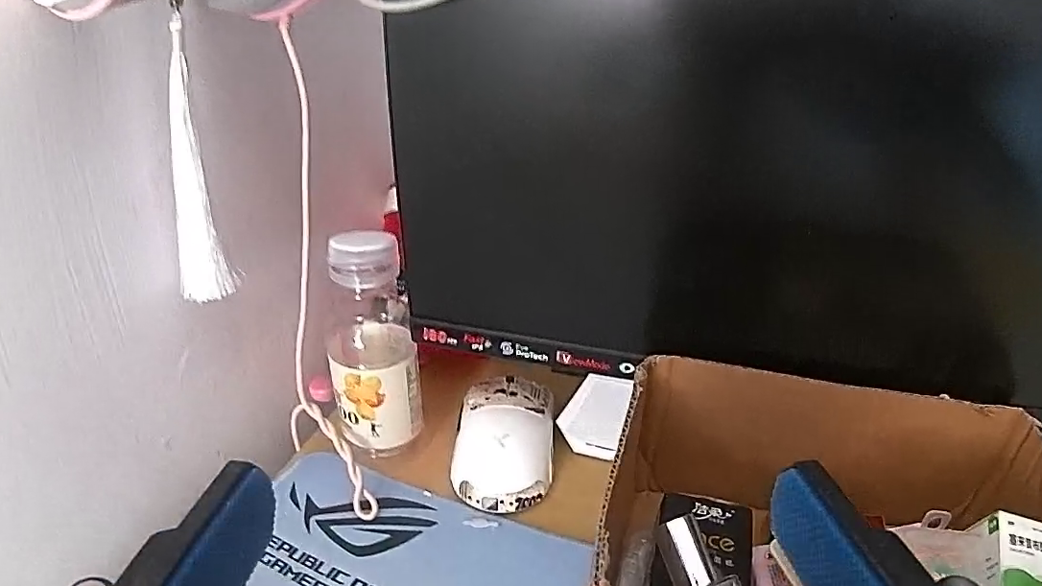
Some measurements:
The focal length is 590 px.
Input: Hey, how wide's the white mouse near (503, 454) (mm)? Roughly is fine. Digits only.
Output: 60
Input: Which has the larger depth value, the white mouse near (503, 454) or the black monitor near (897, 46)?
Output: white mouse
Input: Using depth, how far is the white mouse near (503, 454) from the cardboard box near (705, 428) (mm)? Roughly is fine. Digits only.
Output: 120
